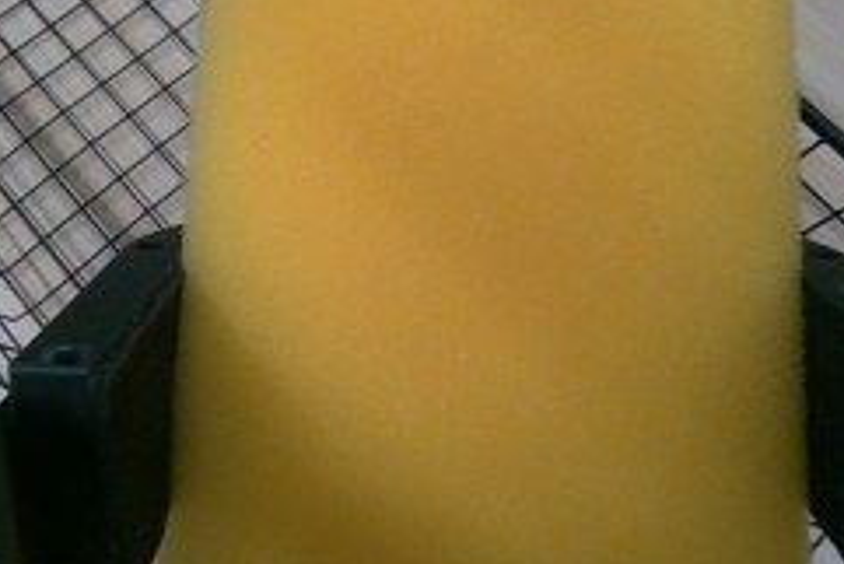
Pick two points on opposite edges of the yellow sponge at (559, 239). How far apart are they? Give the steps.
Actual size ≈ 6.4 cm
Endpoints: (187, 239), (796, 239)
Apparent size = 796 - 187 = 609 px
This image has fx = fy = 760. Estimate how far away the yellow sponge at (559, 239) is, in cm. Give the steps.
Distance = focal length · actual size / apparent size = 760 · 6.4 / 609 = 8.0 cm
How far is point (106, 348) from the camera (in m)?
0.066
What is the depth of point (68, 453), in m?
0.064
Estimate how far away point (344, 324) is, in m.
0.078
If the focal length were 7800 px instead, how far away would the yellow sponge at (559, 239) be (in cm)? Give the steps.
Distance = focal length · actual size / apparent size = 7800 · 6.4 / 609 = 82.0 cm
